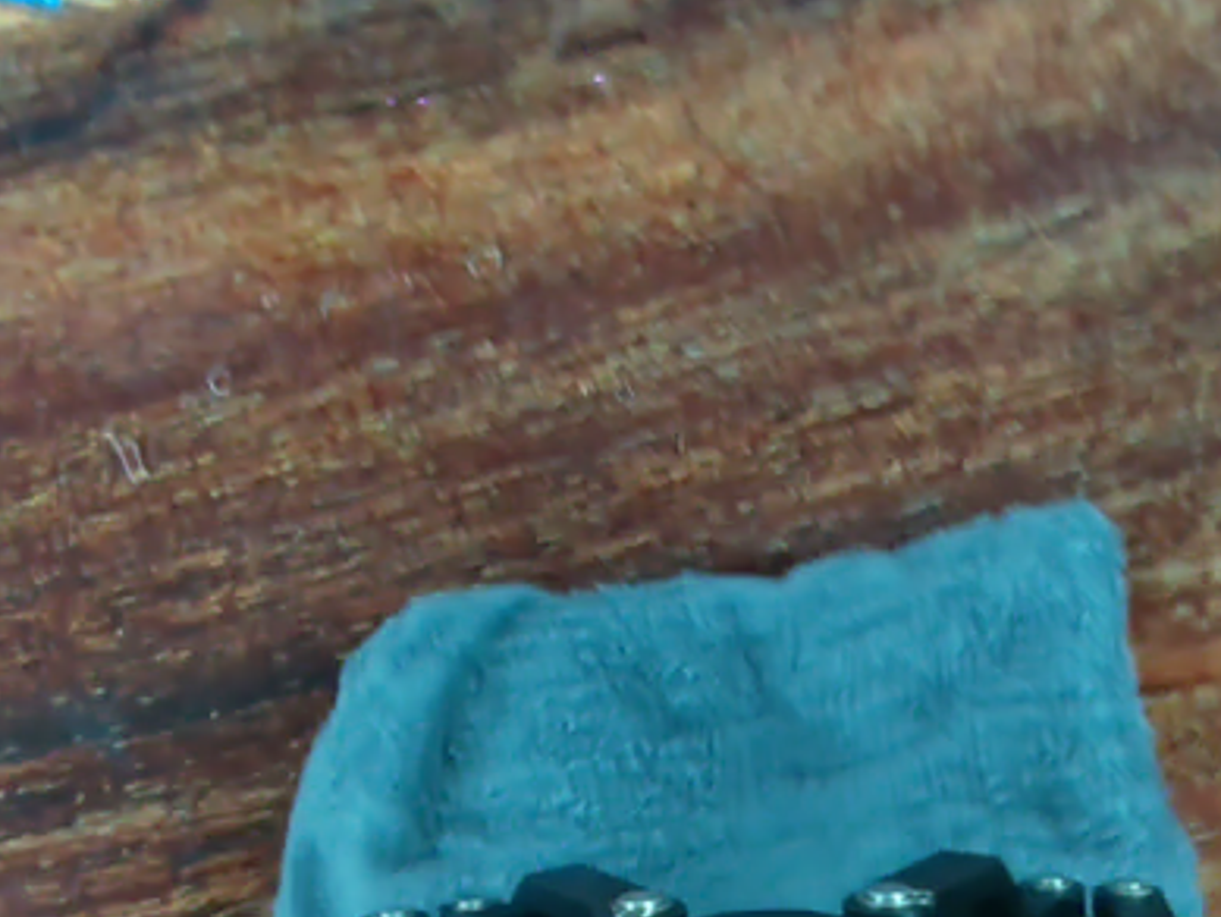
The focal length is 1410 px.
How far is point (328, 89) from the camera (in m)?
0.32
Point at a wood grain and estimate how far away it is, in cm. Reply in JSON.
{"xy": [563, 259], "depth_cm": 31.8}
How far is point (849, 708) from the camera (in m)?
0.29
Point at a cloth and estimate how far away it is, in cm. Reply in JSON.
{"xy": [732, 736], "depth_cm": 29.3}
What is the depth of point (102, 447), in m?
0.32
